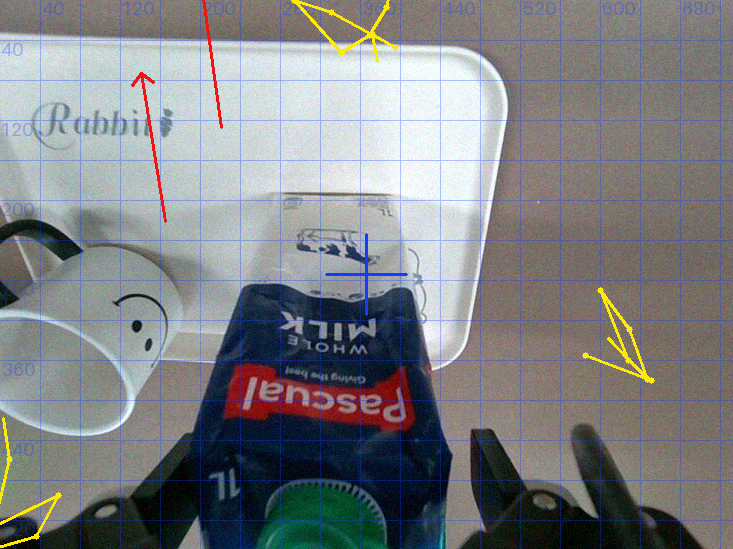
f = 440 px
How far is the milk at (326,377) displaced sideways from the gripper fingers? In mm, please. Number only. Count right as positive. -3
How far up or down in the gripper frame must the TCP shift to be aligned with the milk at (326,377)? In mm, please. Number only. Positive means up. 30
